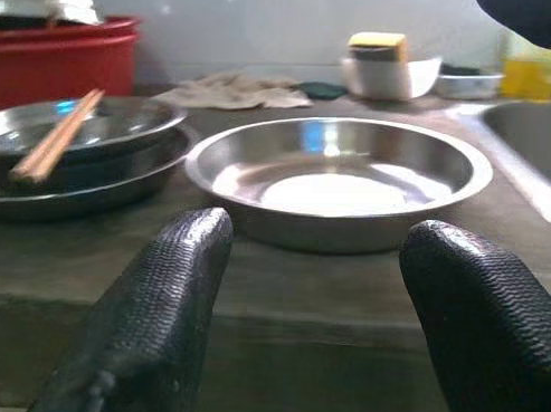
Question: distance camera point (266, 382)
Answer: 216 mm

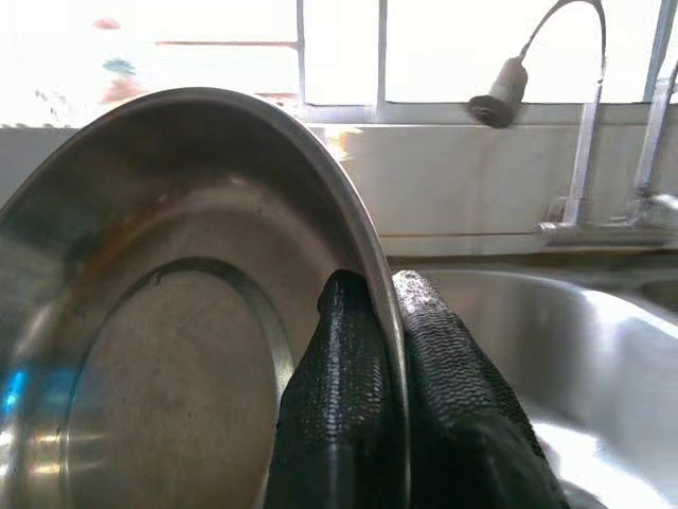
Question: distance camera point (292, 213)
Answer: 136 mm

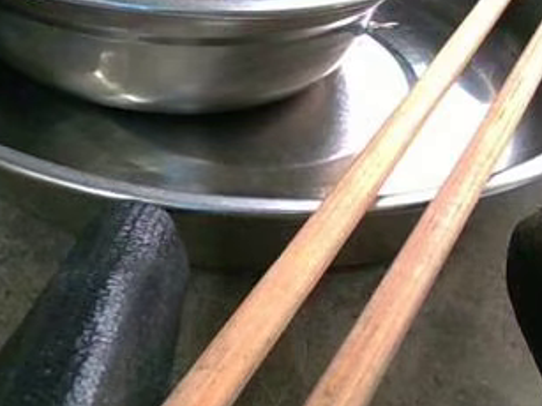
Question: distance camera point (279, 398)
Answer: 125 mm

